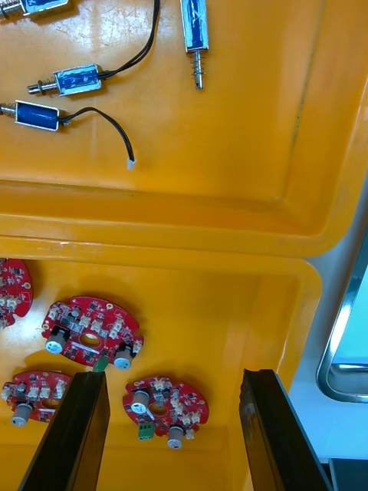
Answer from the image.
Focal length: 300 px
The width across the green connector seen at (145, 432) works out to 1.7 cm.
